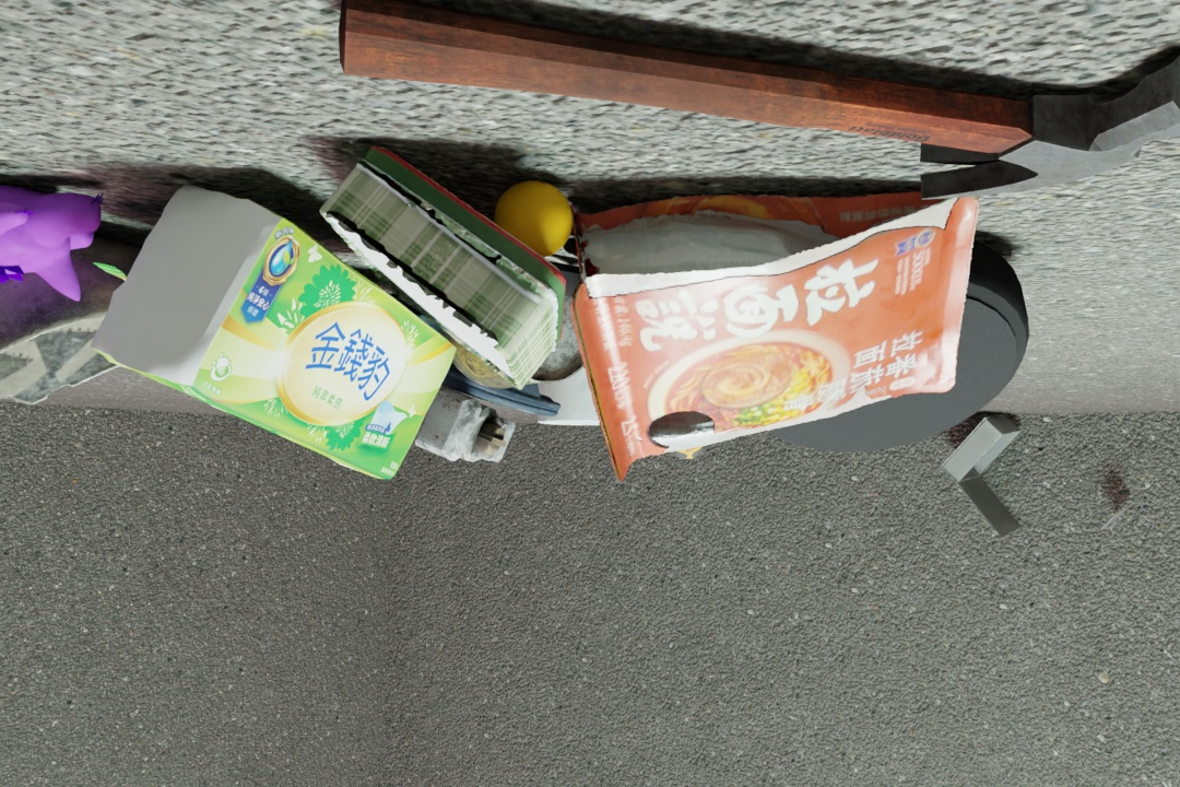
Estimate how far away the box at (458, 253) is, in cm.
55.4
